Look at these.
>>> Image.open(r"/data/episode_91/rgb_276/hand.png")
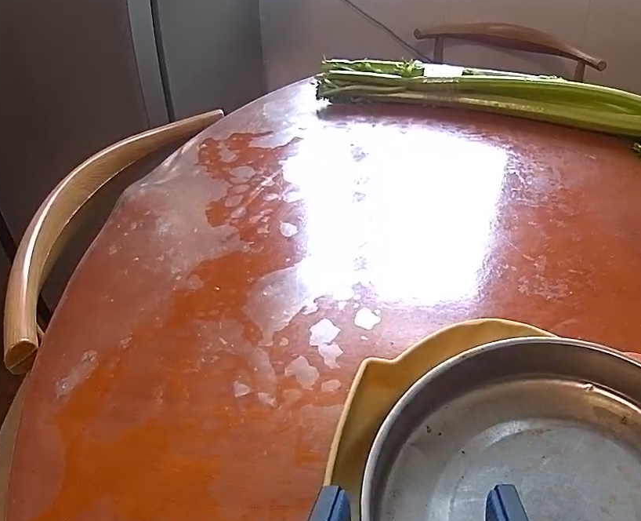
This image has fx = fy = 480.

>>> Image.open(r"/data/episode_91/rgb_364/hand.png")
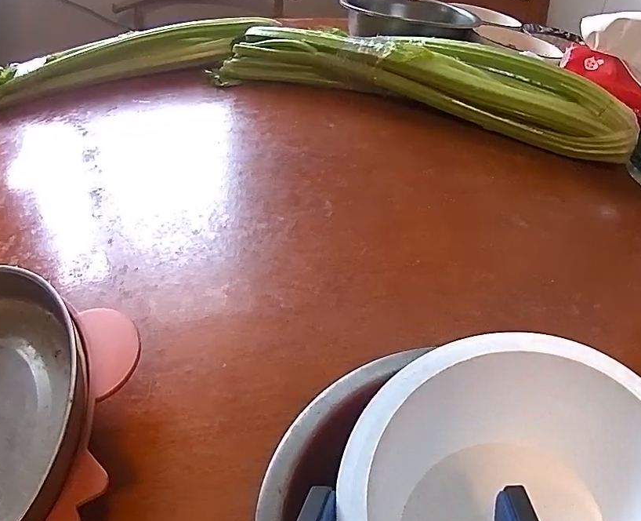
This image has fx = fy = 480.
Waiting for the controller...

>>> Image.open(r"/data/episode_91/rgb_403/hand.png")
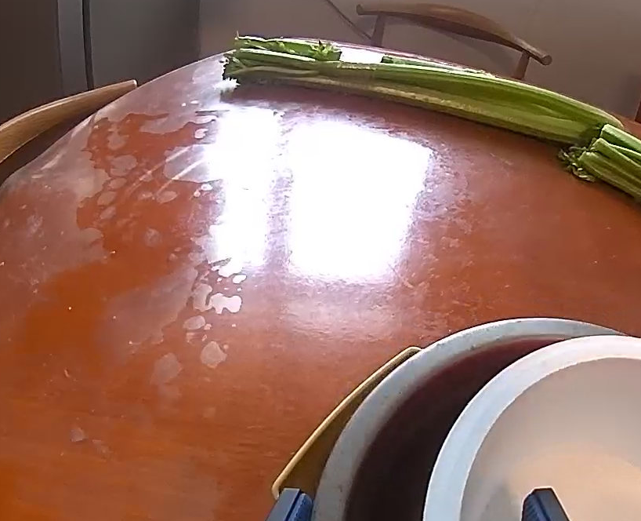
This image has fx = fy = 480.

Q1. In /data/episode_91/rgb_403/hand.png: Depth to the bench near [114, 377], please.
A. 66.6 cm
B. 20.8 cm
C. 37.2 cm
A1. B

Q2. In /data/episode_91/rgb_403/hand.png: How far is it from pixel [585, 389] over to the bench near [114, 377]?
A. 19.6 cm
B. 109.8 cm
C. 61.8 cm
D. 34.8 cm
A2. A

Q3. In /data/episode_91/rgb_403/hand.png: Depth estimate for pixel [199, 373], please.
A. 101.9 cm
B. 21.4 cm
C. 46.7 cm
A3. B

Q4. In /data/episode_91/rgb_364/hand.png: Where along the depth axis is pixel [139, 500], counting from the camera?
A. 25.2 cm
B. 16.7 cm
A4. B

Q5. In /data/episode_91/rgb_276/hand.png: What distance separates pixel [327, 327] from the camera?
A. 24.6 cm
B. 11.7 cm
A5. A

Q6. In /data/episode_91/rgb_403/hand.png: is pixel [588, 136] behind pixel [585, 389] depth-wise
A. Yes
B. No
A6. A

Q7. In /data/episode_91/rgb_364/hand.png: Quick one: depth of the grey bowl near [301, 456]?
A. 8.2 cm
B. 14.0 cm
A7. B

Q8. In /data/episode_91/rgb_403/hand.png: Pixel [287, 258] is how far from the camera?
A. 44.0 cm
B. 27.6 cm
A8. B

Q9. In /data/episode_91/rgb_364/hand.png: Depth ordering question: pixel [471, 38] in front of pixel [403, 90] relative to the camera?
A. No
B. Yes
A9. A

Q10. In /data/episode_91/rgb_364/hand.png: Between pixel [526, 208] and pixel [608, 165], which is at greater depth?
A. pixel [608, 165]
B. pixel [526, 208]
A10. A

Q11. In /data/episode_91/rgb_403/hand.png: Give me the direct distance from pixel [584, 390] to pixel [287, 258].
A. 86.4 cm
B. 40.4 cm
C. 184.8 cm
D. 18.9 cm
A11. D

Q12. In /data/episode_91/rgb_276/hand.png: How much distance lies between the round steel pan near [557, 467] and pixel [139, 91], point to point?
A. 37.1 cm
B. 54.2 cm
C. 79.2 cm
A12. C

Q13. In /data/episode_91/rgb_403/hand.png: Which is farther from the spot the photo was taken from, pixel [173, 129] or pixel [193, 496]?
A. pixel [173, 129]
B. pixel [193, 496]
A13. A

